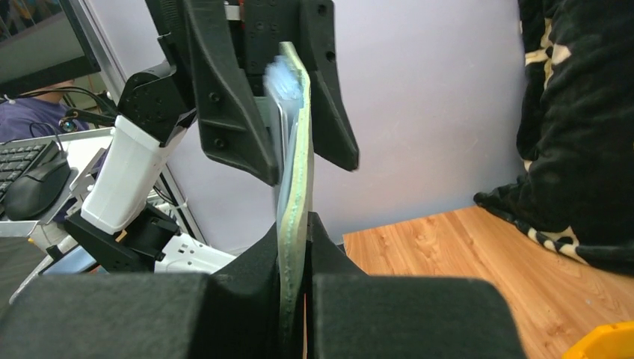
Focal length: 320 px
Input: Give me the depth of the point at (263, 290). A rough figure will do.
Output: Roughly 0.06 meters
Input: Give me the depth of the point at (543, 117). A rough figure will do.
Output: Roughly 0.60 meters
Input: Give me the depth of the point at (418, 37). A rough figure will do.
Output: Roughly 0.60 meters
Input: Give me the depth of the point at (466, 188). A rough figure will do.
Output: Roughly 0.76 meters
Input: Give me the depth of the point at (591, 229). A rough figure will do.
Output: Roughly 0.53 meters
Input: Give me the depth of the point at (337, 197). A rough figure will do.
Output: Roughly 0.75 meters
